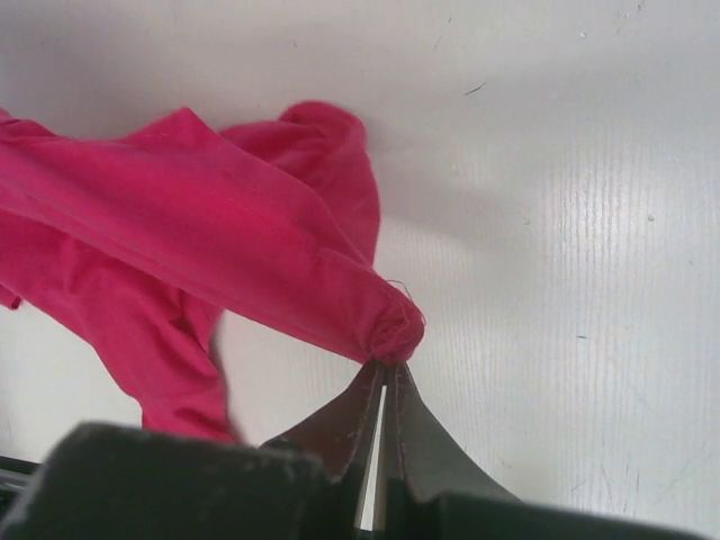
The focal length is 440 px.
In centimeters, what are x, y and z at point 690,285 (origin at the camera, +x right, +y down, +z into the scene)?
(21.2, 0.6, 28.0)

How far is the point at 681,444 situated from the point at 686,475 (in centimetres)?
2.7

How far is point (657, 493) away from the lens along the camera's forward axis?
0.328 m

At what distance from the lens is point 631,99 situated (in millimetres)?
258

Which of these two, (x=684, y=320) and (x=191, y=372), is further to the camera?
(x=191, y=372)

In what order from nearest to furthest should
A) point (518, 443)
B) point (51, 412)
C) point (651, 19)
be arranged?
point (651, 19), point (518, 443), point (51, 412)

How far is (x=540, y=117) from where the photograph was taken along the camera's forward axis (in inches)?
10.70

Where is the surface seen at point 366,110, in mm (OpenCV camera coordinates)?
(3, -111, 293)

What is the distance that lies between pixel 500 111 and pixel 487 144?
0.021 metres

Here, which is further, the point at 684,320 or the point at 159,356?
the point at 159,356

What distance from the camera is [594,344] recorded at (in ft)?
1.002

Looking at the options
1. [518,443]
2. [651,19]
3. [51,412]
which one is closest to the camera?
[651,19]

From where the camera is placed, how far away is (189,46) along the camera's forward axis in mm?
306

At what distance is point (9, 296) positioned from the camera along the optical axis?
0.394 metres

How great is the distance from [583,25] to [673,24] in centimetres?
4.7

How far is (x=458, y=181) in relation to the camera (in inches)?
11.56

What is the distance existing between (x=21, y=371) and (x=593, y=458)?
53.9 cm

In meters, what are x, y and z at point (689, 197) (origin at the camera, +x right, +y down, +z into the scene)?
(0.201, -0.048, 0.266)

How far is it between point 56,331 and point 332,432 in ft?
1.442

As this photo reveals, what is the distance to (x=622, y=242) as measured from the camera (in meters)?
0.282

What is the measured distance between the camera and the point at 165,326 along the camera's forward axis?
1.219ft

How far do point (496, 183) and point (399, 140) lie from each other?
0.070 metres

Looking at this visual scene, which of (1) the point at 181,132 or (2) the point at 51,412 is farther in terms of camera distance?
(2) the point at 51,412
